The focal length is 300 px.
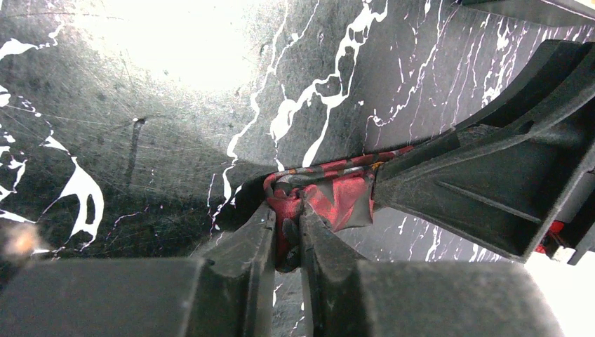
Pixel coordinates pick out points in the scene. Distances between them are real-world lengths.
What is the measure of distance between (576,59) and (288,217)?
16.2 centimetres

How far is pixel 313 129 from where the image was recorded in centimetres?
16.3

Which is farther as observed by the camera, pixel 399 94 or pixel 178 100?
pixel 399 94

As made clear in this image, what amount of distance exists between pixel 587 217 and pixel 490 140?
0.193ft

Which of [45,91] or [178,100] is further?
[178,100]

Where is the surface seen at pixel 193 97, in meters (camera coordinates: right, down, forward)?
(-0.039, -0.029, 0.118)

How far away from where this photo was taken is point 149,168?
4.54 inches

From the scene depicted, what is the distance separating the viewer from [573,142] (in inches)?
4.96

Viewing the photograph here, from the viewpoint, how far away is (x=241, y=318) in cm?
5.7

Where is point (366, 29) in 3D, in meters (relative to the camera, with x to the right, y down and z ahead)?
(0.041, -0.078, 0.166)

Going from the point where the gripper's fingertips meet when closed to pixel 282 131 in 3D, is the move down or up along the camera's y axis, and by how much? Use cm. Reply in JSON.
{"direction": "up", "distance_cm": 3.7}

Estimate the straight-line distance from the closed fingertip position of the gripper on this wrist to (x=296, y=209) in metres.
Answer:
0.021

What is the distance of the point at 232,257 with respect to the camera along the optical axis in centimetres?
7.9

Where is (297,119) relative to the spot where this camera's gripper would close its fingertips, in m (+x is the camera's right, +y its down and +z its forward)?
(0.005, -0.044, 0.005)

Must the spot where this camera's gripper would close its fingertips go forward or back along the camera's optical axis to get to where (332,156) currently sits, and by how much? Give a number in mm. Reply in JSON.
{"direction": "forward", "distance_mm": 28}

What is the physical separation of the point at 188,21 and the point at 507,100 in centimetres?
16.4

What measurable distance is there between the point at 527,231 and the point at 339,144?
10.3 centimetres

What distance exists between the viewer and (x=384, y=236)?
0.241 meters

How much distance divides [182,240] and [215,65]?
75 mm

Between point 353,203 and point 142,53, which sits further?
point 353,203

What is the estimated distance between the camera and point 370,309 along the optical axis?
0.104ft

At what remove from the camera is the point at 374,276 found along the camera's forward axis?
0.033m

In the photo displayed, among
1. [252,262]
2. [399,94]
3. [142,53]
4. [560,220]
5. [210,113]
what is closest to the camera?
[252,262]

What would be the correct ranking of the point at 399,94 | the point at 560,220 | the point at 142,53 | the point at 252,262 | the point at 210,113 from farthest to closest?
the point at 399,94 → the point at 560,220 → the point at 210,113 → the point at 142,53 → the point at 252,262

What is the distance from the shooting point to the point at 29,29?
8.5 centimetres

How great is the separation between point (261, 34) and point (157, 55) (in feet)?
0.146

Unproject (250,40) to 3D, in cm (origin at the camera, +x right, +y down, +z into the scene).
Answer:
(-1.7, -5.5, 12.7)
